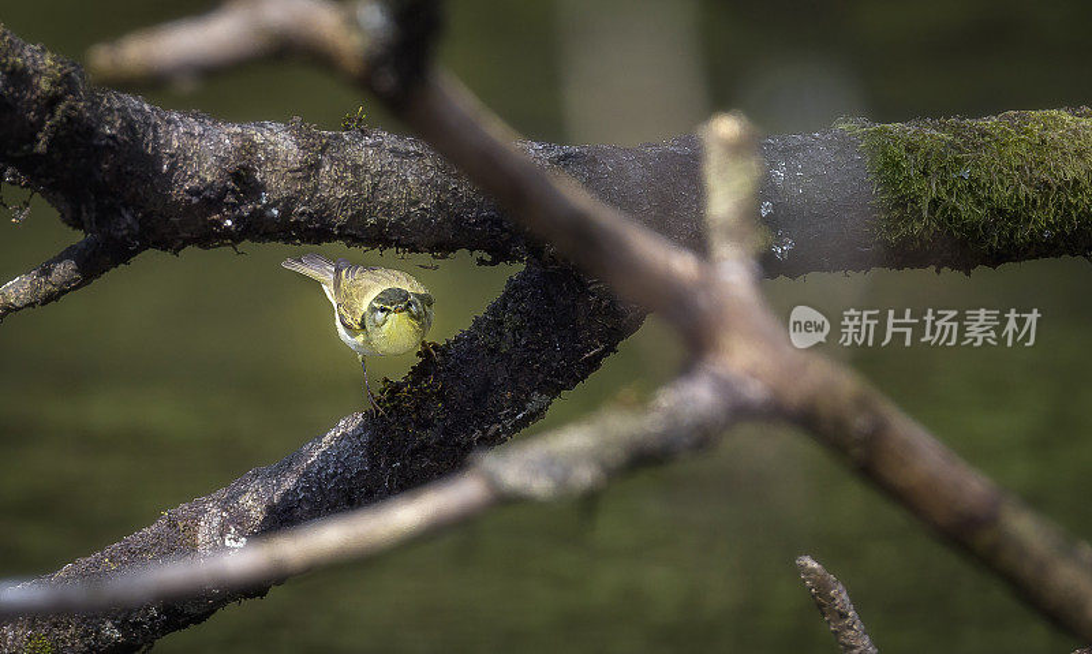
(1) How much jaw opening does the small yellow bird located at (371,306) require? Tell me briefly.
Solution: Close to 4.6 cm.
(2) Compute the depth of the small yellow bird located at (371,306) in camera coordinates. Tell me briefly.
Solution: It's 68.7 cm away.
